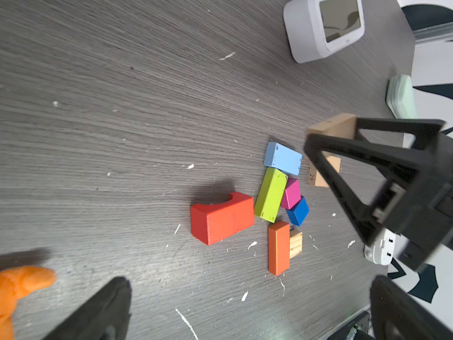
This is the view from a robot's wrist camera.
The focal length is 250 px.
If tape were laid horizontally from the left edge of the picture, which would it reach using less tape, the red block located at [220, 220] or the clock? Answer: the red block
From the point of view of a person staring straight into this camera, is the clock toward their right or left? Answer: left
If a printer prints this photo starting from its bottom edge, which of the clock or the lime green block located at [271, 191] gets printed first? Answer: the lime green block
Would moving the gripper right in the camera's view bring it closer to the light blue block located at [283, 159]? Answer: yes
If you rotated this photo by 180 degrees, would the clock be the higher of the two, compared with the lime green block located at [271, 191]? Answer: no
